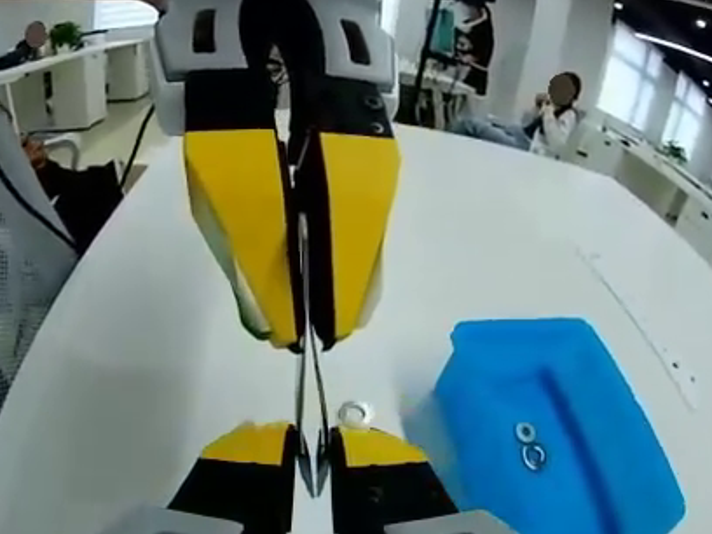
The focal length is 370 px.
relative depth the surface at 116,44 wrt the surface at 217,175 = 250.5 centimeters.
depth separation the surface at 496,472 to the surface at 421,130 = 63.5 centimeters.
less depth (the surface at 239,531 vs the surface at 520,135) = The surface at 239,531.
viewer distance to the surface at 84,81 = 224.6 centimeters.
